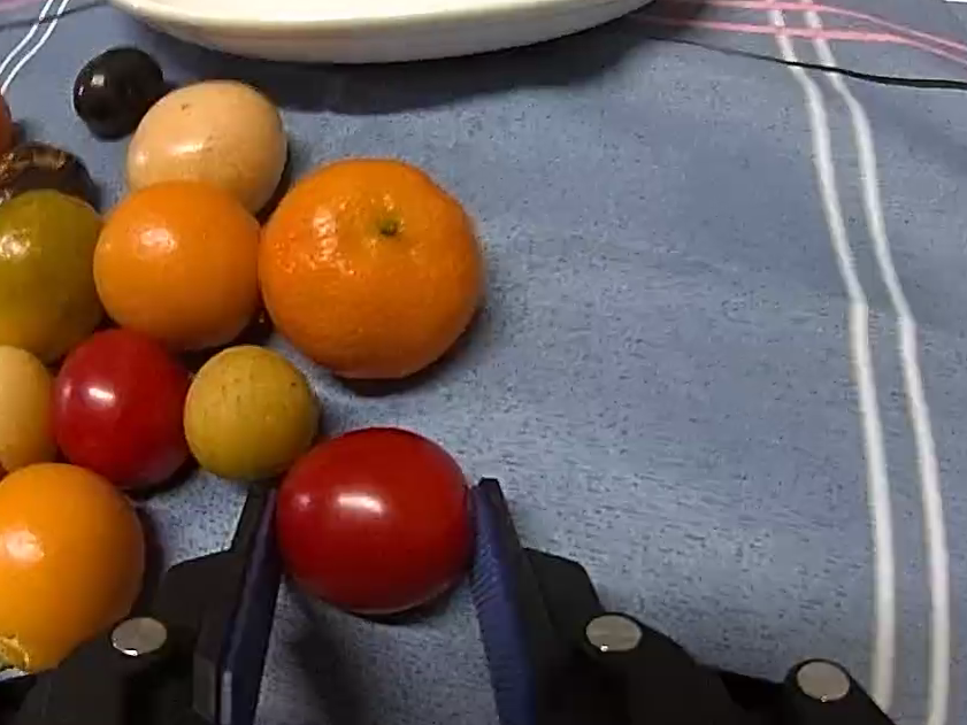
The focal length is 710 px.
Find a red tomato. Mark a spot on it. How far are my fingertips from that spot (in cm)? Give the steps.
Where the fingertips would meet: pixel (386, 519), depth ≈ 12.9 cm
Red tomato: pixel (375, 518), depth ≈ 10.6 cm
Ahead = object depth - fingertip depth = 10.6 - 12.9 = -2.3 cm
Right of the fingertips ≈ -0.2 cm
Down from the fingertips ≈ -0.6 cm
Total distance = √(ahead² + right² + down²) = √((-2.3)² + (-0.2)² + (-0.6)²) = 2.4 cm
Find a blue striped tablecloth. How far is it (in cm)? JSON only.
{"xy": [677, 286], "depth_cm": 14.9}
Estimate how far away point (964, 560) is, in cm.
9.9
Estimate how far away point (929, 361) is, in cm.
12.6
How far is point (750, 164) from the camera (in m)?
0.166
